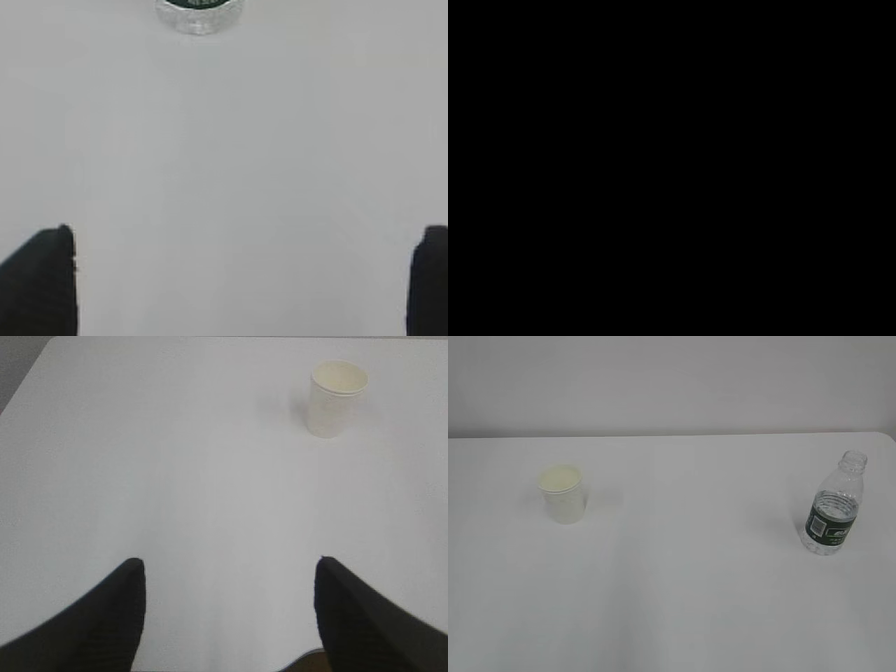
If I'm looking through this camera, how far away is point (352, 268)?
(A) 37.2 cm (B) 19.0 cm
(A) 37.2 cm
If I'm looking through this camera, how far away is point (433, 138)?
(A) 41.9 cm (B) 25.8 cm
(A) 41.9 cm
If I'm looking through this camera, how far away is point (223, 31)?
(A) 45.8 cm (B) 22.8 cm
(A) 45.8 cm
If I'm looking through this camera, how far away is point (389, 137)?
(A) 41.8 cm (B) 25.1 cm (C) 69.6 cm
(A) 41.8 cm
